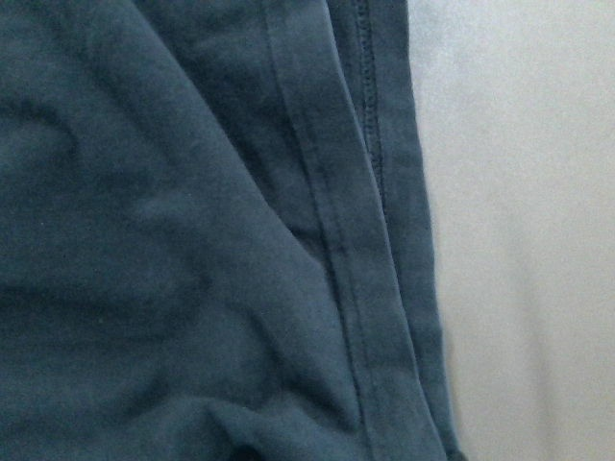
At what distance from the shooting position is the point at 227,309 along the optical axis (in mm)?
143

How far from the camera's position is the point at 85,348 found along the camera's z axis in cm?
14.0

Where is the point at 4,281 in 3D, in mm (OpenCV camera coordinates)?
(-92, 16, 133)

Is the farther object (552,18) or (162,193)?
(552,18)

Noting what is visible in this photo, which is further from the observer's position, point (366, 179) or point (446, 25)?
point (446, 25)

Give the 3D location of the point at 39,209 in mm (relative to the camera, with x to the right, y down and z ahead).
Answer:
(-84, -6, 139)

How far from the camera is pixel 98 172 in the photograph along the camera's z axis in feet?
0.463

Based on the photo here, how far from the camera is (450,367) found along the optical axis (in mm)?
156

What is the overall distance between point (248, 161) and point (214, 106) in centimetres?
2.3

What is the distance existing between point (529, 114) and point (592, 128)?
0.025 metres

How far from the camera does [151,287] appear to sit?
0.140 metres

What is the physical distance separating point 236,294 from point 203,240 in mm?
20

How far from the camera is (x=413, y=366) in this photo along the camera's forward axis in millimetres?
148

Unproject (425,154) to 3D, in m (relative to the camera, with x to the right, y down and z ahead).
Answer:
(0.043, -0.028, 0.165)

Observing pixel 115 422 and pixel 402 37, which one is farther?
pixel 402 37

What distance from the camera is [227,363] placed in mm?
141

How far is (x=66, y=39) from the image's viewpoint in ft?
0.475

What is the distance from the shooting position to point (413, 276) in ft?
0.510

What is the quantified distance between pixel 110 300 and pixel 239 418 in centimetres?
5.4

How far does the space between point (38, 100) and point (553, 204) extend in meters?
0.181
